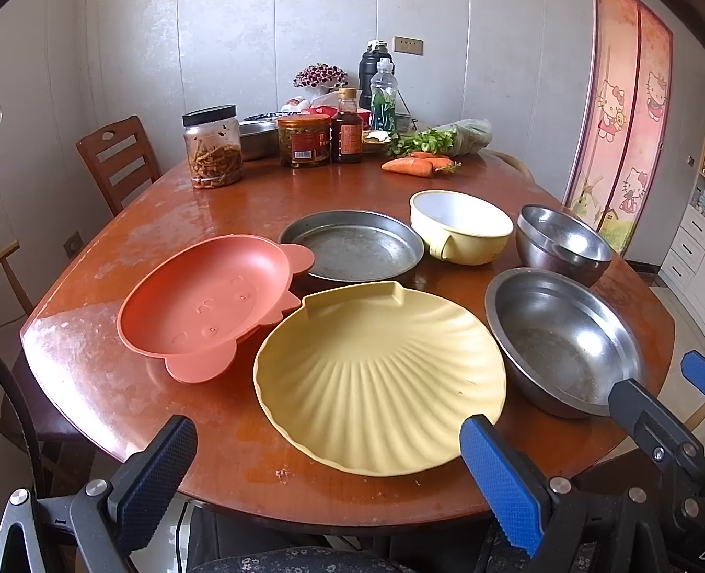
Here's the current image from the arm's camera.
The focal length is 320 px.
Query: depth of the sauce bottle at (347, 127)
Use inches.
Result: About 21.6 inches.
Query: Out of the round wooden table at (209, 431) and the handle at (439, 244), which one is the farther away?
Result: The handle.
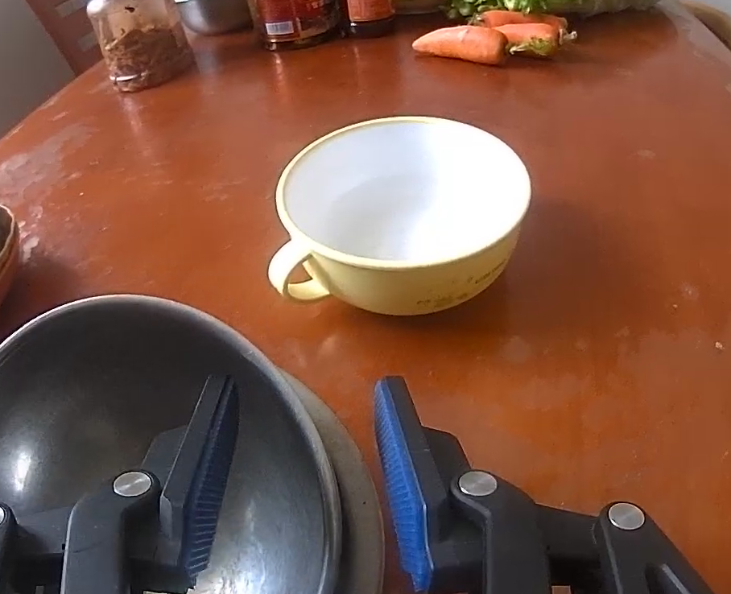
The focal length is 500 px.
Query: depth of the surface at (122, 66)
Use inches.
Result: About 17.4 inches.
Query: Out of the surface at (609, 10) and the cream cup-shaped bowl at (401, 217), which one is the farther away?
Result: The surface at (609, 10).
